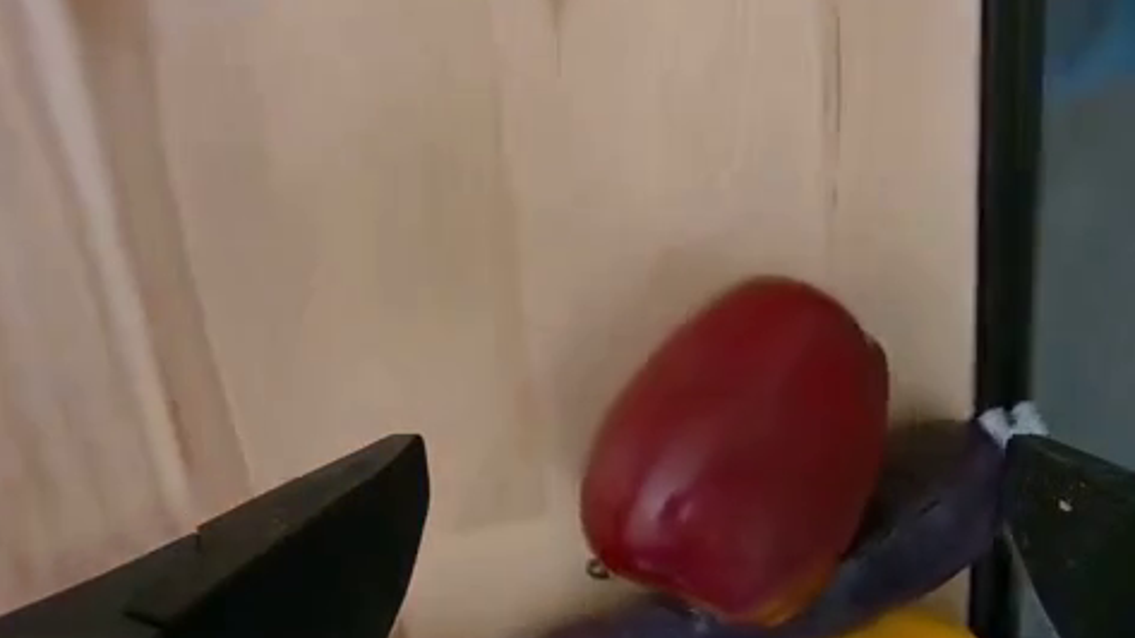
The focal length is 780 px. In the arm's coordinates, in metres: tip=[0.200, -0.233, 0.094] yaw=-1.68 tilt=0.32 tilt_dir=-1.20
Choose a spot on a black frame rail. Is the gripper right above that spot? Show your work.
Black frame rail: at (1001, 241)
Going straight down, the gripper lands at: (582, 334)
Error right in the picture ≈ 0.132 m
Error up in the picture ≈ 0.022 m
Picture right, in the arm's axes = (cos(yaw), sin(yaw)) = (cos(-1.68), sin(-1.68)) = (-0.109, -0.994)
Picture up, in the arm's axes = (-sin(yaw), cos(yaw)) = (0.994, -0.109)
Move = error right * picture right + error up * picture up = 0.132 * (-0.109, -0.994) + 0.022 * (0.994, -0.109) = (0.007, -0.134) m
Target = tip + move = (0.200, -0.233) + (0.007, -0.134) = (0.207, -0.367) m
Length of the move = sqrt(0.007^2 + (-0.134)^2) = 0.134 m
Lined up (within 0.02 m)? 0.134 >= 0.02, so no
